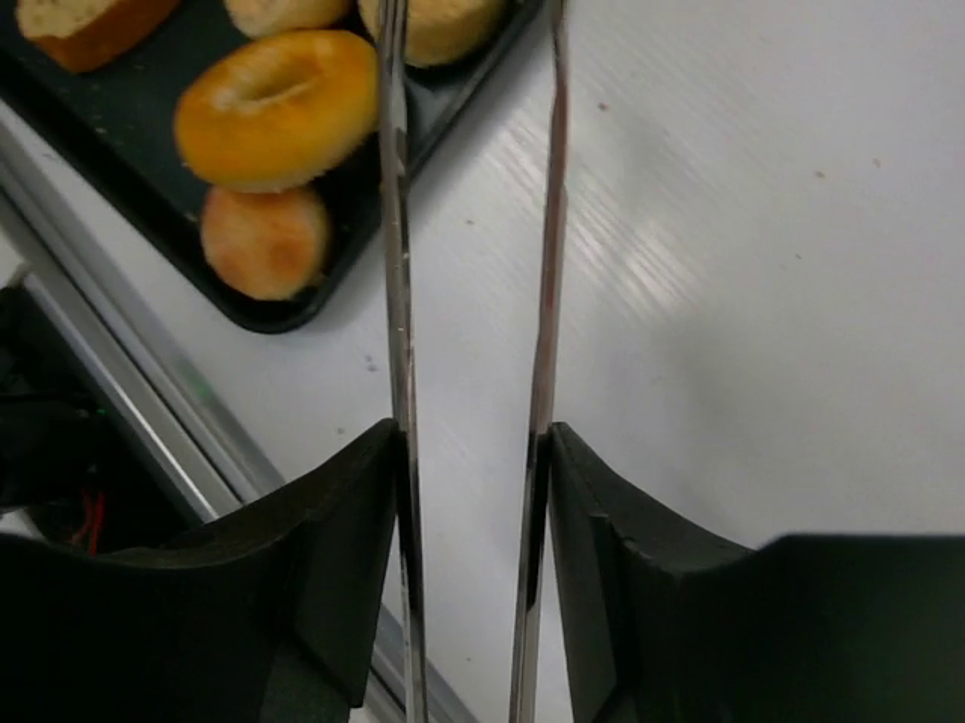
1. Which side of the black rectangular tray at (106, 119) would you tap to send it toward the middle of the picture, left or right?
left
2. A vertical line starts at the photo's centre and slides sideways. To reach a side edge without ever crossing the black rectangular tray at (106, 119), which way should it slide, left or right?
right
